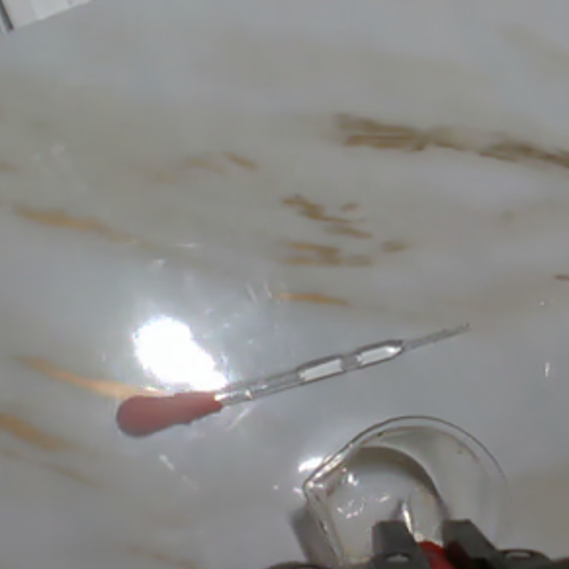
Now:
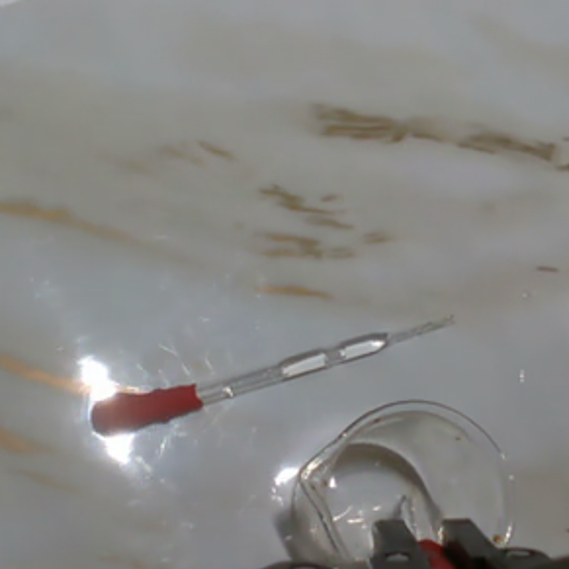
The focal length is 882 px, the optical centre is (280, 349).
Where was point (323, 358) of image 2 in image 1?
[339, 364]
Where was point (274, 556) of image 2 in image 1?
[284, 553]
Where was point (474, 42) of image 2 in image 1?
[499, 48]
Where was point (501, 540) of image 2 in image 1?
[500, 542]
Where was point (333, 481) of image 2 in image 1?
[347, 481]
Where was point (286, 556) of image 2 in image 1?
[297, 552]
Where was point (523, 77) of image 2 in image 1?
[547, 83]
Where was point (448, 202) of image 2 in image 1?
[468, 210]
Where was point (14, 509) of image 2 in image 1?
[44, 503]
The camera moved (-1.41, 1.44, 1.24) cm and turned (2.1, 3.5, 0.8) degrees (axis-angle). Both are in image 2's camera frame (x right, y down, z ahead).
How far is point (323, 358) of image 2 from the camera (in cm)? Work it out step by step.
In image 1: (339, 364)
Lens distortion: small
Corrected for the turn = (339, 364) rotated by (-2.1, -3.5, -0.8) degrees = (285, 396)
Disparity in x = 285 - 323 = -38 px
Pixels from centre = 285 - 280 = 5 px
Depth = (focal length · move right - pixels from centre · move ahead) / disparity = (882 · (-1.41) - 5 · 1.24) / (-38) = (-1243.62 - 6.2) / (-38) = -1249.82 / (-38) = 32.9 cm
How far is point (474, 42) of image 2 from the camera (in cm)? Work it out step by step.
In image 1: (499, 48)
Lens distortion: small
Corrected for the turn = (499, 48) rotated by (-2.1, -3.5, -0.8) degrees = (437, 85)
Disparity in y = 85 - 42 = 43 px
Pixels from centre = 85 - 349 = -264 px
Depth = (focal length · move down - pixels from centre · move ahead) / disparity = (882 · 1.44 - (-264) · 1.24) / 43 = (1270.08 - (-327.36)) / 43 = 1597.44 / 43 = 37.1 cm
